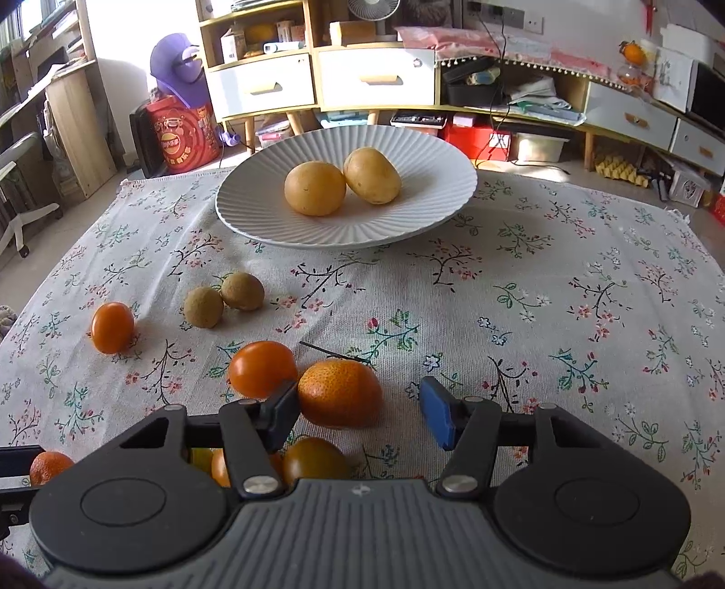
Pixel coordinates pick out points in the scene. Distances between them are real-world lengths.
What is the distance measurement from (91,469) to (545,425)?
0.10m

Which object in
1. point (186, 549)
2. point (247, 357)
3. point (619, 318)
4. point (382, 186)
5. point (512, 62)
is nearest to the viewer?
point (186, 549)

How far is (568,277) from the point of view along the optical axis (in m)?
0.21

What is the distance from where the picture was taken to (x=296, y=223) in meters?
0.25

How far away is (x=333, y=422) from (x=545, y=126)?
1.22 m

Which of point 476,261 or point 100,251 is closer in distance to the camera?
point 476,261

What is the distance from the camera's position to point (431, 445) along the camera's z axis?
5.49 inches

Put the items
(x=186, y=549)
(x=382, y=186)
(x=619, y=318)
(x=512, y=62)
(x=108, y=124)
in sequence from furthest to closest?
(x=108, y=124)
(x=512, y=62)
(x=382, y=186)
(x=619, y=318)
(x=186, y=549)

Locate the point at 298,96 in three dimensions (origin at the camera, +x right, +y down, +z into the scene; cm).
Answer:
(-19.7, -68.7, 93.1)

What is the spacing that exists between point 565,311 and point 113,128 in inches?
79.46

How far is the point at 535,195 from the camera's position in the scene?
28.9 centimetres

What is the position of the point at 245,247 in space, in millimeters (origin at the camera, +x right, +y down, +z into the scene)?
(-90, -48, 256)

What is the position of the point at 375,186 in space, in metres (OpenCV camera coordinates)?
(0.013, -0.092, 0.245)

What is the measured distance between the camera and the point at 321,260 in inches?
8.92

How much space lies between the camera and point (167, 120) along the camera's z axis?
1003 millimetres

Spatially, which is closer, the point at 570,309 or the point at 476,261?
the point at 570,309

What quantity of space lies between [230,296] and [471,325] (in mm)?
144

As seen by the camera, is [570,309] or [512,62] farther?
[512,62]

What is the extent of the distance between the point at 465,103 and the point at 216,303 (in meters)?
1.04

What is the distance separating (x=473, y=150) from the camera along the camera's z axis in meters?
1.02

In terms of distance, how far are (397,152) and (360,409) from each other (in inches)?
10.21

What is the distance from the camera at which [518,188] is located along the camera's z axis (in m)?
0.30

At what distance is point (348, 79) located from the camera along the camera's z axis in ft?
2.88
